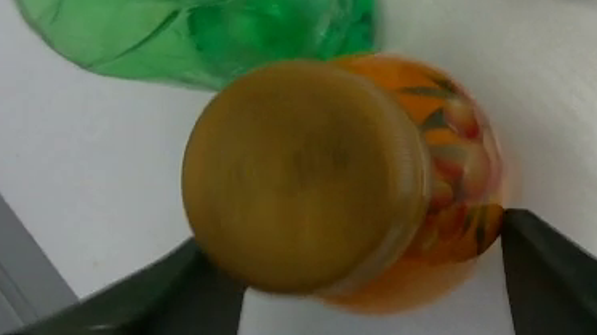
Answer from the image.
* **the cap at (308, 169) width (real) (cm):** 4
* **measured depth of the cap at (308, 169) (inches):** 4
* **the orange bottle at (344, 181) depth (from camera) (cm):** 10
